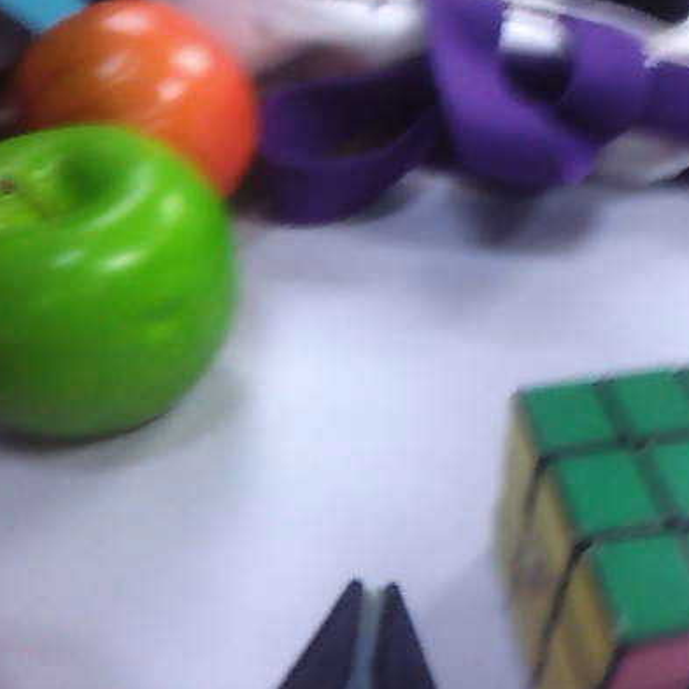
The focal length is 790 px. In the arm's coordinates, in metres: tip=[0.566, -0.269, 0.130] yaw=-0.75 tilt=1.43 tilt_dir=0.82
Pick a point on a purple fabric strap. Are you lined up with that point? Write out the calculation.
Purple fabric strap: at (575, 97)
Going straight down, the gripper lands: below the image
Error right in the image: about 0.052 m
Error up in the image: about 0.217 m
Image right, in the arm's axes = (cos(yaw), sin(yaw)) = (cos(-0.75), sin(-0.75)) = (0.732, -0.682)
Image up, in the arm's axes = (-sin(yaw), cos(yaw)) = (0.682, 0.732)
Move = error right * image right + error up * image up = 0.052 * (0.732, -0.682) + 0.217 * (0.682, 0.732) = (0.186, 0.123) m
Goal = tip + move = (0.566, -0.269) + (0.186, 0.123) = (0.752, -0.146) m
Length of the move = sqrt(0.186^2 + 0.123^2) = 0.223 m
Lined up (within 0.02 m)? 0.223 >= 0.02, so no
